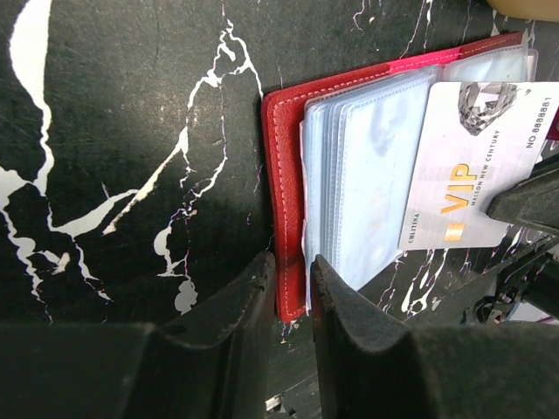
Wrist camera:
The remaining forward travel before the fingers are even with the thin white credit card @ (489, 118) is 4.6 centimetres.
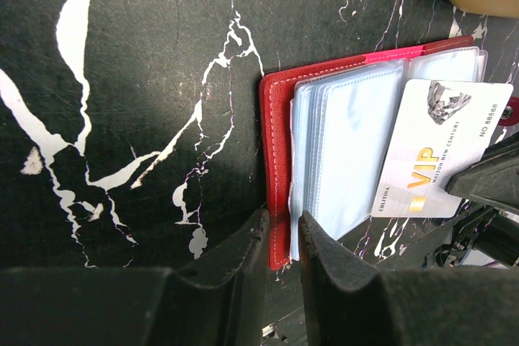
The remaining forward travel before the fingers are even with the white VIP card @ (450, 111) is 4.3 centimetres.
